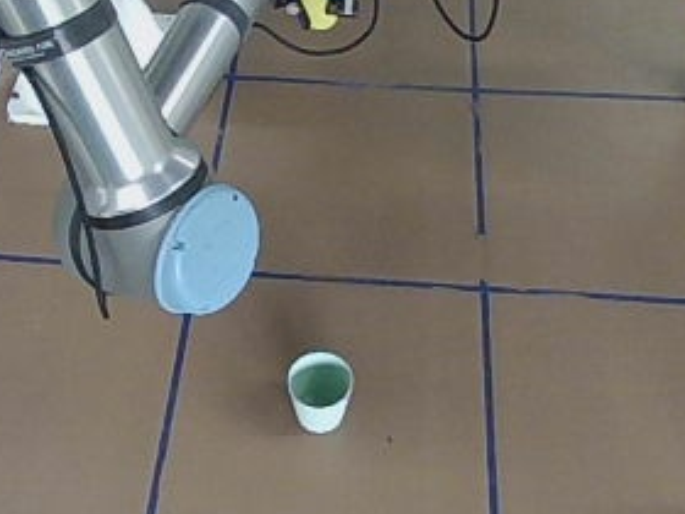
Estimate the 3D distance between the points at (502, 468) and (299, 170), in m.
0.55
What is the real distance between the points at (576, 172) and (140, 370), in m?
0.71
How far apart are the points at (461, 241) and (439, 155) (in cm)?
16.5
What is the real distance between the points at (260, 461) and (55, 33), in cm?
58.4
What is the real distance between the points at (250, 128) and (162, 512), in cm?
63.2
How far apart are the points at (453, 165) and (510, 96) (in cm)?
18.7
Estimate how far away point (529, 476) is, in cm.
108.1
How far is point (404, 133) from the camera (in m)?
1.40
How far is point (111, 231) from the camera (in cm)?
76.8
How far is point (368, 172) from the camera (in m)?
1.36
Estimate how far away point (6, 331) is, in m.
1.20
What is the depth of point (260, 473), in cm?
108.1
